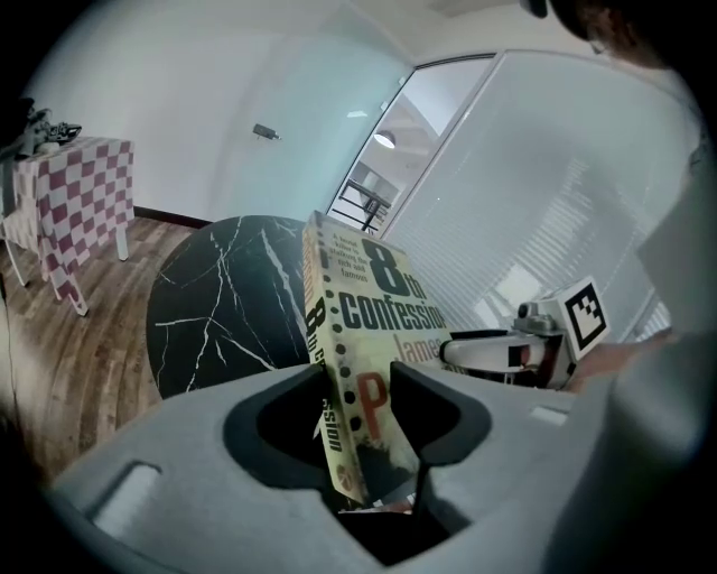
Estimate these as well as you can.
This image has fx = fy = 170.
Of the spot at pixel (496, 233) and the spot at pixel (500, 363), the more remote from the camera is the spot at pixel (496, 233).
In camera coordinates, the spot at pixel (233, 309) has a depth of 21 cm.
The z-distance from the camera to the spot at pixel (299, 240) is 49 cm.
Relative to the camera, the spot at pixel (506, 343) sits at a depth of 12 cm.
For the spot at pixel (342, 139) versus the spot at pixel (354, 166), closer to the camera is the spot at pixel (342, 139).
